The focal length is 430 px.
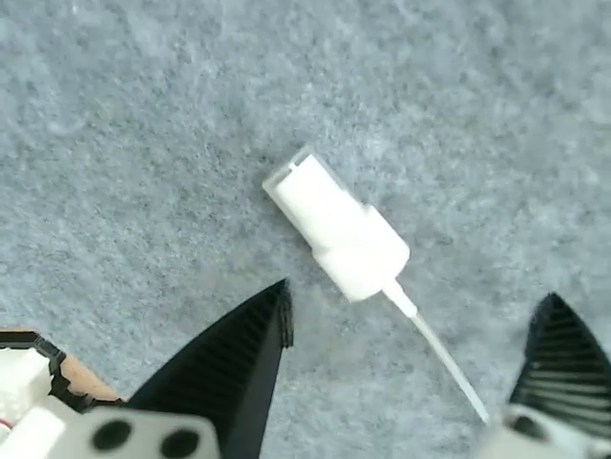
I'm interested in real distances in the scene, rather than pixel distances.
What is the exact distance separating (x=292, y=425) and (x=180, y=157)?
132mm

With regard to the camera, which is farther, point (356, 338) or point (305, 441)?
point (305, 441)

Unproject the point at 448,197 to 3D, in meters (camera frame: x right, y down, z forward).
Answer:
(0.041, -0.009, 0.122)

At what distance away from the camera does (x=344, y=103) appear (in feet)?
0.374

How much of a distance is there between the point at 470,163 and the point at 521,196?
17 mm

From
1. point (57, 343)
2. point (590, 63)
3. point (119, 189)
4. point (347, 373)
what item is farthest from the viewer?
point (57, 343)

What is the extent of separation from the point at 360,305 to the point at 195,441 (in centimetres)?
8.5

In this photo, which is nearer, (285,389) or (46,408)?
(285,389)

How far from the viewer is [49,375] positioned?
0.701 feet

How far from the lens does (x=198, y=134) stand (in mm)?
126

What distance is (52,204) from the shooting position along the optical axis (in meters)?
0.151

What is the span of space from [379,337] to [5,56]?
148mm

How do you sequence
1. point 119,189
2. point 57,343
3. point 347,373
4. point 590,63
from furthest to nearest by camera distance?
point 57,343 → point 347,373 → point 119,189 → point 590,63

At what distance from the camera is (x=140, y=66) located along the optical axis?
0.119 metres

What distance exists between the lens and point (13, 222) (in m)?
0.159

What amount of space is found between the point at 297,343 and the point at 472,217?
0.081m

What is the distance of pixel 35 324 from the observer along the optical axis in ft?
0.622

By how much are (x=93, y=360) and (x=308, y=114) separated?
0.506 ft

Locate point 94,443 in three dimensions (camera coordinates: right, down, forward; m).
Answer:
(-0.035, 0.035, 0.071)

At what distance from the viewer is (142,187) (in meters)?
0.140

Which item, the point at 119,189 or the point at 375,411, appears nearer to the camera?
the point at 119,189

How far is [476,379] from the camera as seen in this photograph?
0.158m

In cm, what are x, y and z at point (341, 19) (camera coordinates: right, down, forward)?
(0.9, -5.0, 10.4)
